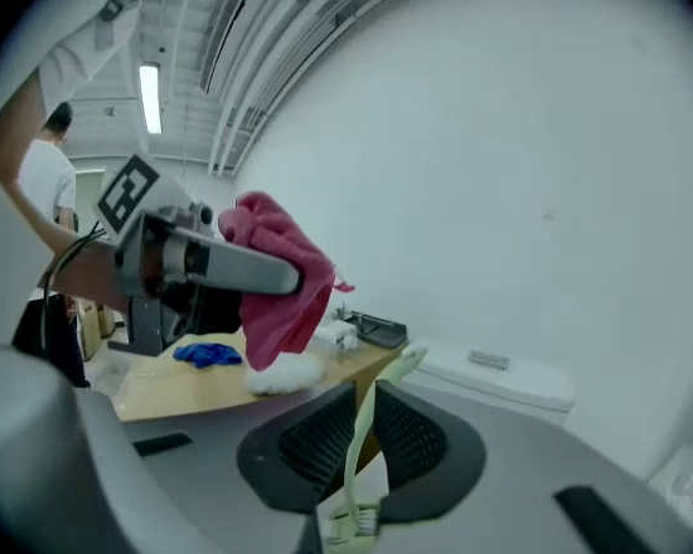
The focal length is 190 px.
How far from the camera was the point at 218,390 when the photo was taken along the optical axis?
34.3 centimetres

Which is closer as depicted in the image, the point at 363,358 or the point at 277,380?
the point at 277,380

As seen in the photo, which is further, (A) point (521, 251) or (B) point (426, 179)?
(B) point (426, 179)

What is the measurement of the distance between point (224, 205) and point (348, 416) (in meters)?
4.363

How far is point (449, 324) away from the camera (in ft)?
1.734

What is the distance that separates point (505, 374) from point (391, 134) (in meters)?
0.895

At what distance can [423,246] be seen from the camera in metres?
0.600

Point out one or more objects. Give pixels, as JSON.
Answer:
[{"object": "pale green toilet brush", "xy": [366, 406]}]

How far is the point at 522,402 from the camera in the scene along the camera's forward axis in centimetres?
20.6

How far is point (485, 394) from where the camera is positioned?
25.7 cm

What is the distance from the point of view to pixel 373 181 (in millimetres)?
760

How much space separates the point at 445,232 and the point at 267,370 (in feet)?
2.018

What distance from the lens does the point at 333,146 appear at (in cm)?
97.0

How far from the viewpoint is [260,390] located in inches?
13.60

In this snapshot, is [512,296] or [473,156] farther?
[473,156]

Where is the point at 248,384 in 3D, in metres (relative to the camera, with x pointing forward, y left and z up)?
(0.353, 0.216, -0.229)

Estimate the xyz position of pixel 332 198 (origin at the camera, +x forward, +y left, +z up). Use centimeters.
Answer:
(97.3, 7.9, 41.7)

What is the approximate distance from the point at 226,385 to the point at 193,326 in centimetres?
31.9
